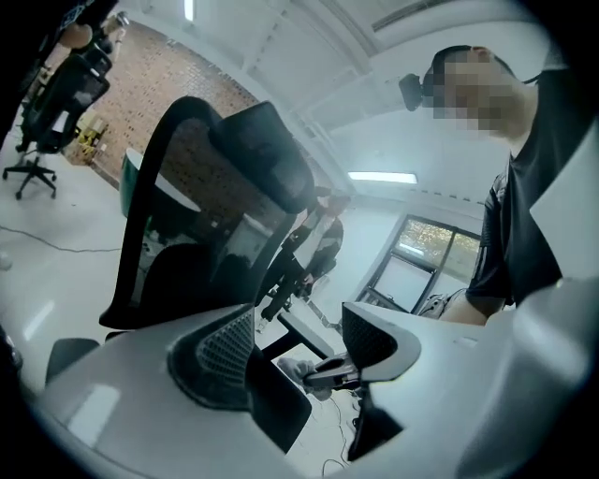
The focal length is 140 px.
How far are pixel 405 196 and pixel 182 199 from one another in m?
3.157

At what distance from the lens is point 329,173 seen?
284.7cm

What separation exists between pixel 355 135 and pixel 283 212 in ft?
7.370

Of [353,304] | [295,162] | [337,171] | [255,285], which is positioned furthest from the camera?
[337,171]

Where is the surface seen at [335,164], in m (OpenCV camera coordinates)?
(0.753, -1.560, 2.772)

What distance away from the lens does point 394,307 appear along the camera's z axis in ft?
6.463

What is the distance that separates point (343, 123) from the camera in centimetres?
177.7

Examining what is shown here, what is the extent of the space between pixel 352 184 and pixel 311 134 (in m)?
1.472

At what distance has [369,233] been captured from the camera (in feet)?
8.611

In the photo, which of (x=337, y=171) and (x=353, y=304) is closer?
(x=353, y=304)

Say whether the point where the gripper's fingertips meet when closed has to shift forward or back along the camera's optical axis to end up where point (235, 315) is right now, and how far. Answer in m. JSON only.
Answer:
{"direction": "back", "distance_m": 0.023}

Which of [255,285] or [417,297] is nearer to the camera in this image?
[255,285]

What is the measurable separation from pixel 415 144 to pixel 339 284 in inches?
99.95

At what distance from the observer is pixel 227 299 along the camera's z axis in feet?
1.329

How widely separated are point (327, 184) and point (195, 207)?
9.968 ft

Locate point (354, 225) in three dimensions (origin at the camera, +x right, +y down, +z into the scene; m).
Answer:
(1.164, -0.243, 2.927)

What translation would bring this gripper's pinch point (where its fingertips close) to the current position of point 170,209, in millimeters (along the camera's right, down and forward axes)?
(-267, -110, 112)

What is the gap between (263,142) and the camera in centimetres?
29.5

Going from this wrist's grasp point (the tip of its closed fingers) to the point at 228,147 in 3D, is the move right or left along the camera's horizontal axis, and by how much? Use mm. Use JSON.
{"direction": "left", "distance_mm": 161}

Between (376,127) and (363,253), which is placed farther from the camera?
(363,253)

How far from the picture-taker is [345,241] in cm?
286.9

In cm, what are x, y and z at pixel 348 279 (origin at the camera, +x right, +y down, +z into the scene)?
(88.4, 77.0, 244.8)

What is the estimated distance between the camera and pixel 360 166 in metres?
2.459

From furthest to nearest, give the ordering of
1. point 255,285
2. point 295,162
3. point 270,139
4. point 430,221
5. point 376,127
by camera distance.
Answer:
point 430,221
point 376,127
point 255,285
point 295,162
point 270,139

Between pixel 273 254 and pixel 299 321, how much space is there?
27.9 centimetres

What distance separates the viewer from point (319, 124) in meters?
1.936

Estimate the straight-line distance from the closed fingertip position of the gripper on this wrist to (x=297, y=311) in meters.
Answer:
2.395
